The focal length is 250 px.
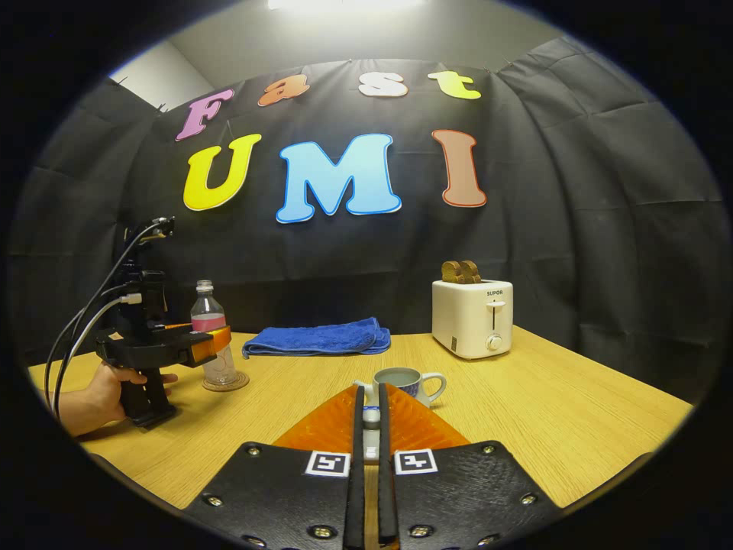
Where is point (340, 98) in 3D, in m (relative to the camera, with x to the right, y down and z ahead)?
(-0.094, -0.724, 0.662)

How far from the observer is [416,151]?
639 millimetres

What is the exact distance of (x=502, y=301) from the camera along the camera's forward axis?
404mm

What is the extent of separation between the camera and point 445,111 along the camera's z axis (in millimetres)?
644

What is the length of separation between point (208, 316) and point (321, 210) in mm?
441

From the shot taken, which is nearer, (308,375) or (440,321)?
(308,375)

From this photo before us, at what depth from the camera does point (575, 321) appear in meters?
0.487

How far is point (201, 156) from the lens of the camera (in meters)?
0.649

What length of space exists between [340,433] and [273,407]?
0.271 m

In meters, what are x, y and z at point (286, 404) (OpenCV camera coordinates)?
(-0.116, 0.211, 0.294)

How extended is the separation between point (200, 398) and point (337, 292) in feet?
1.500

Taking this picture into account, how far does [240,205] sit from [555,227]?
3.090 feet

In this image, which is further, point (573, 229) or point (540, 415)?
point (573, 229)

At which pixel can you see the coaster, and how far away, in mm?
(237, 384), 336 mm

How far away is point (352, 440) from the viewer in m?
0.077

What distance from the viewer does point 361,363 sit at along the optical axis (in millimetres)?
458

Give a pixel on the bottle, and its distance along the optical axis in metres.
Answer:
(208,307), 0.311 metres

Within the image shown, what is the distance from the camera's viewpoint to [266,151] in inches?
25.48

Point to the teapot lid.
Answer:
(372, 416)

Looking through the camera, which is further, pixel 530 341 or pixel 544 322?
pixel 544 322
